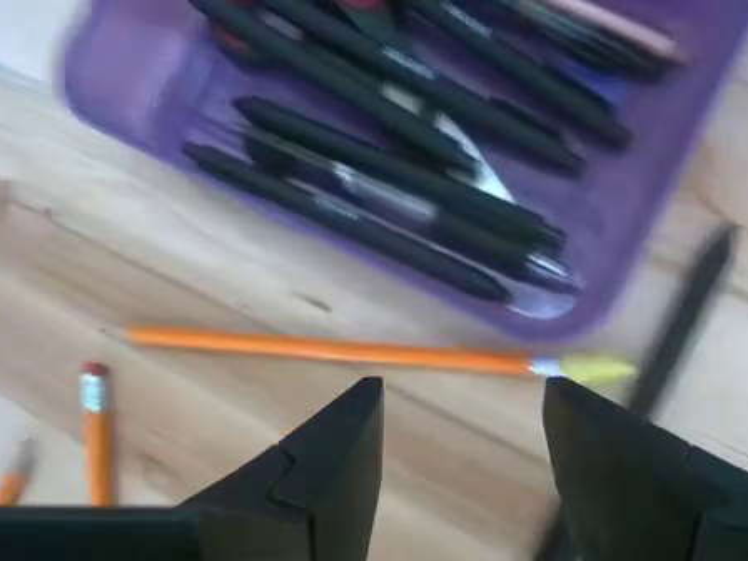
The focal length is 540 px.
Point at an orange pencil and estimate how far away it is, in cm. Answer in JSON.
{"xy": [588, 368], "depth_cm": 18.5}
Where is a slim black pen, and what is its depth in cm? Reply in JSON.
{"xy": [281, 157], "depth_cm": 20.8}
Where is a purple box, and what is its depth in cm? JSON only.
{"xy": [154, 84], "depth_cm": 22.8}
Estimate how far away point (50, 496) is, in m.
0.217
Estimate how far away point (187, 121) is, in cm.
22.6
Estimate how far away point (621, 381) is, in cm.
18.6
